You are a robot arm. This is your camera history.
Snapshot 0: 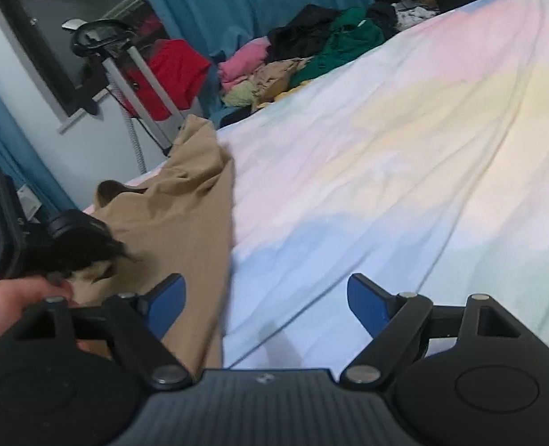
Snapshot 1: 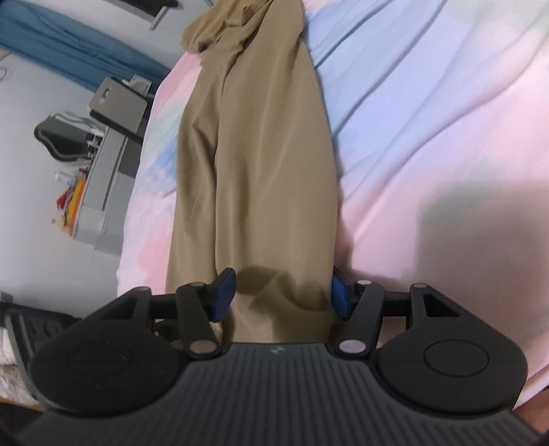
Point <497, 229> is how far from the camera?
Roughly 96 mm.
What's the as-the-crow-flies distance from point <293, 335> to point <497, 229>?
Roughly 125 mm.
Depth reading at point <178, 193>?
288 mm or so.
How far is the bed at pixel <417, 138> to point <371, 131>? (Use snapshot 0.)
Roughly 62 mm in a straight line.
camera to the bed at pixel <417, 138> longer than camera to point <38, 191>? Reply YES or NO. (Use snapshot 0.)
NO
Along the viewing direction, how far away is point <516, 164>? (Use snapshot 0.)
Depth: 230 mm.
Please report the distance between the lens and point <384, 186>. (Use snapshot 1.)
I'd estimate 148 mm.
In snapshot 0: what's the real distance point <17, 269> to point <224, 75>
Straight line: 1240 mm.
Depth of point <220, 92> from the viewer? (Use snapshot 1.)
Close to 298 mm.
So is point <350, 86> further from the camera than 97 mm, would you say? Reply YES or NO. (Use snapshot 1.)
YES
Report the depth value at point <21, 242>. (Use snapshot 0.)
218 mm, roughly.
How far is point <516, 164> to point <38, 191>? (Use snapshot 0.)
Around 2126 mm, point to point.
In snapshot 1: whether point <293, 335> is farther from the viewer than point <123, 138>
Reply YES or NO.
NO
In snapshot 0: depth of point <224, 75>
1270 mm from the camera.
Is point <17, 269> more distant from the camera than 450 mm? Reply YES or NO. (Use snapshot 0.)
NO
